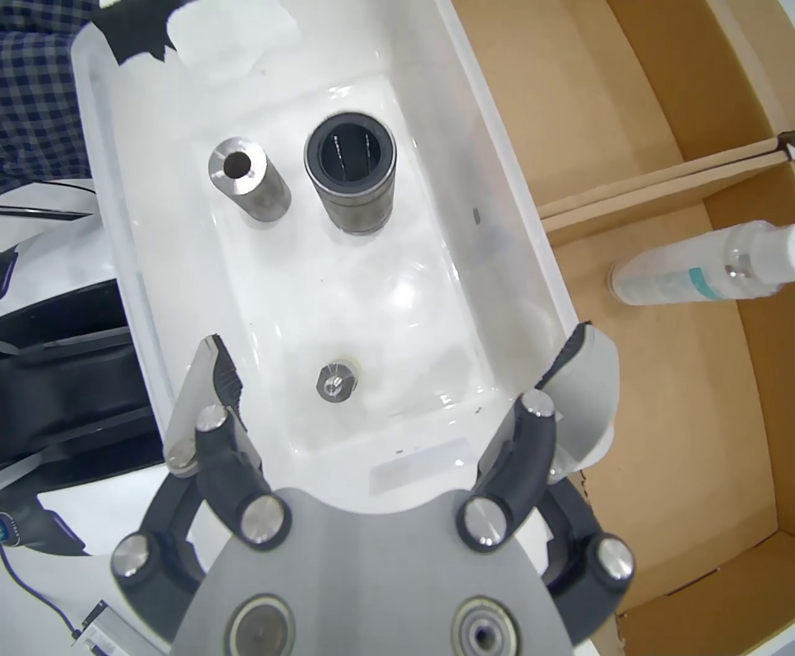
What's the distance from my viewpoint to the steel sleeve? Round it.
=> Around 18 cm.
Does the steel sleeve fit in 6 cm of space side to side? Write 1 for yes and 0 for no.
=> 1
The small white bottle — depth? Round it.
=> Around 15 cm.
